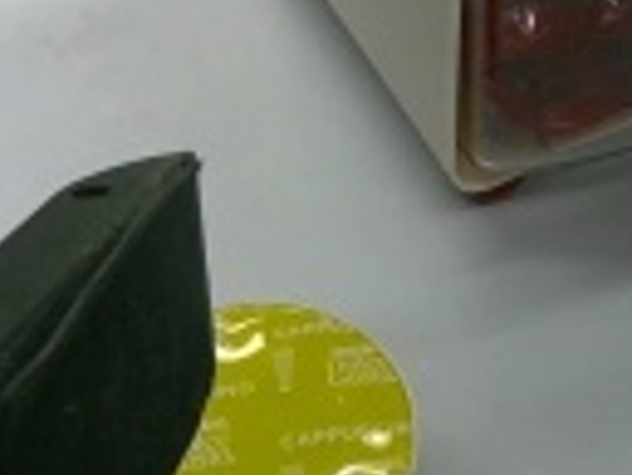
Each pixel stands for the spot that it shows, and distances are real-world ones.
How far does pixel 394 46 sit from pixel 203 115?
6.5 cm

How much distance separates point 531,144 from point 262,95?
3.38 inches

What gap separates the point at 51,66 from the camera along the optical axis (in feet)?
0.977

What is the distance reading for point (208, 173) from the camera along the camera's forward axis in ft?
0.863

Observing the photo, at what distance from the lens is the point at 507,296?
0.748 feet

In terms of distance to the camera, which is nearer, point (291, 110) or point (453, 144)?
point (453, 144)

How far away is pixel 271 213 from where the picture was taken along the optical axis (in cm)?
25.1

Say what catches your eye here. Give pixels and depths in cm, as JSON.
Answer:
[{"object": "capsule", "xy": [271, 467], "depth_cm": 16.5}]

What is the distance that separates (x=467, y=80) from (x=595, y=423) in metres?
0.072

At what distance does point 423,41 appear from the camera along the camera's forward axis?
0.701 feet

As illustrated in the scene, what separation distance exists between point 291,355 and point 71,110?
13.1 centimetres

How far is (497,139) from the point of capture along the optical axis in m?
0.219

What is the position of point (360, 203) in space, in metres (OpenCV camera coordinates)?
(0.011, -0.008, 0.251)

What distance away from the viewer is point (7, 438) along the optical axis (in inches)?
2.74

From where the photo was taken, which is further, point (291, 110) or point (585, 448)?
point (291, 110)

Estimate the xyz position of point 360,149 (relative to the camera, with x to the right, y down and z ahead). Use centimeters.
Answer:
(1.2, -2.2, 26.4)

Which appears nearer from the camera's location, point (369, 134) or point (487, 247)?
point (487, 247)

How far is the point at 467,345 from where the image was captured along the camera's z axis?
220 millimetres
